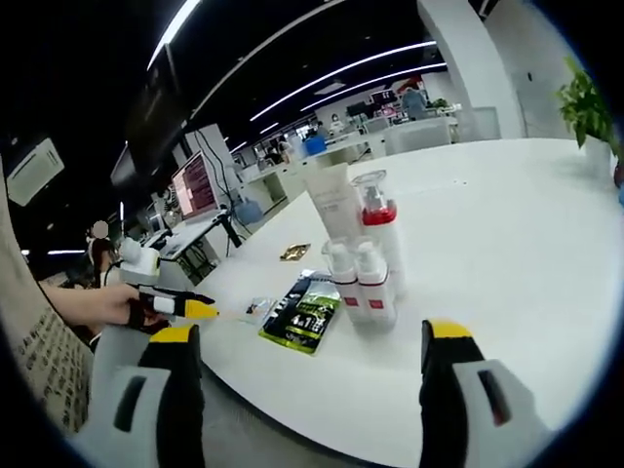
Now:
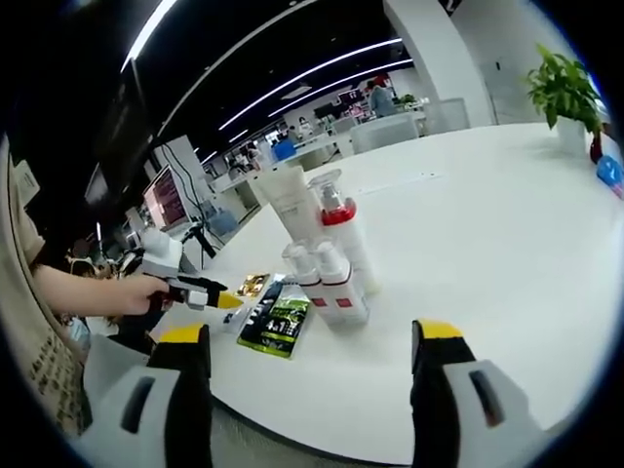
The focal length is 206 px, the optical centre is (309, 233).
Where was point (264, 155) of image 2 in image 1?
[295, 149]
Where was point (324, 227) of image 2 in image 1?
[364, 227]
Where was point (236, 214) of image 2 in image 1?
[262, 206]
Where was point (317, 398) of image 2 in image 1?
[337, 397]
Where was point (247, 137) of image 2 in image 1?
[277, 130]
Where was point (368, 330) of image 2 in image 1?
[394, 332]
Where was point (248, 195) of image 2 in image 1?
[276, 187]
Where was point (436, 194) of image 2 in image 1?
[468, 203]
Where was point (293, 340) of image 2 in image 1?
[319, 337]
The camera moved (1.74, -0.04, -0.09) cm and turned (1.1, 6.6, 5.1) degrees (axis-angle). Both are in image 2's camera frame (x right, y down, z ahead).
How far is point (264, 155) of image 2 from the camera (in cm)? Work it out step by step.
In image 1: (295, 149)
Lens distortion: small
Corrected for the turn = (295, 149) rotated by (-1.1, -6.6, -5.1) degrees = (264, 155)
Shift in x = 264 - 264 = 0 px, too small to triangulate
Estimated depth ≈ 282.6 cm
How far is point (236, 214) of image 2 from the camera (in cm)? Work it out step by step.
In image 1: (262, 206)
Lens distortion: small
Corrected for the turn = (262, 206) rotated by (-1.1, -6.6, -5.1) degrees = (234, 215)
Shift in x = 234 - 236 = -2 px, too small to triangulate
Estimated depth ≈ 356.9 cm
